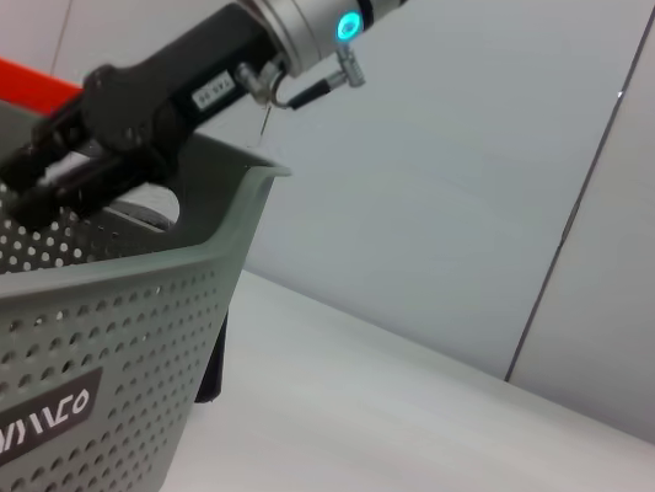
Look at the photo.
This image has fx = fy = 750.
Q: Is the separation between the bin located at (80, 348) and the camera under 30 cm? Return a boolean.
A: true
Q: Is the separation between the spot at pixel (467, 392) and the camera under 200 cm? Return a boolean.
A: true
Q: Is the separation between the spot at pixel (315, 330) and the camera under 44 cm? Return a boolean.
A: false
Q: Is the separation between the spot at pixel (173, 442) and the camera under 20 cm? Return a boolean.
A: false
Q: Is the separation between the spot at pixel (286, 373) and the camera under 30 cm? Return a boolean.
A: false
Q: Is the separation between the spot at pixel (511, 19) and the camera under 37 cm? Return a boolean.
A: false
